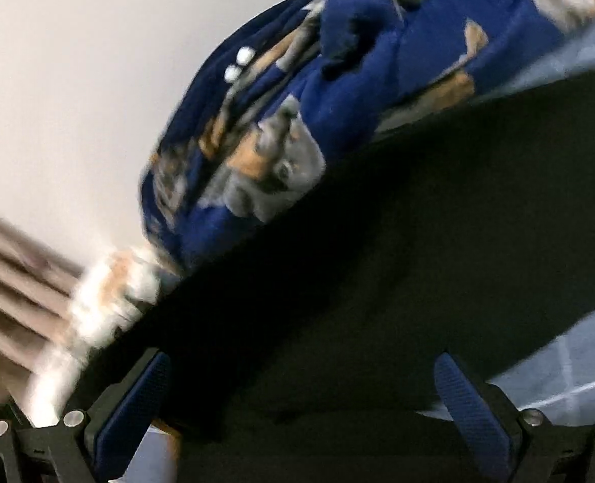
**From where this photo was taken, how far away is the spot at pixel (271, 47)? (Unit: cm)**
29.1 cm

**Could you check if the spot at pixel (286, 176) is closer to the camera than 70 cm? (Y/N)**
Y

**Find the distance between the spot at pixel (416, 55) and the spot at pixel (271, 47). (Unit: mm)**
163 mm

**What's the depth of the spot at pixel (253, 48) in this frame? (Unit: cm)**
29.1 cm

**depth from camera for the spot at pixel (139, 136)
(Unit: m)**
0.510 m

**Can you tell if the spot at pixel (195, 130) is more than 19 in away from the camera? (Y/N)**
N

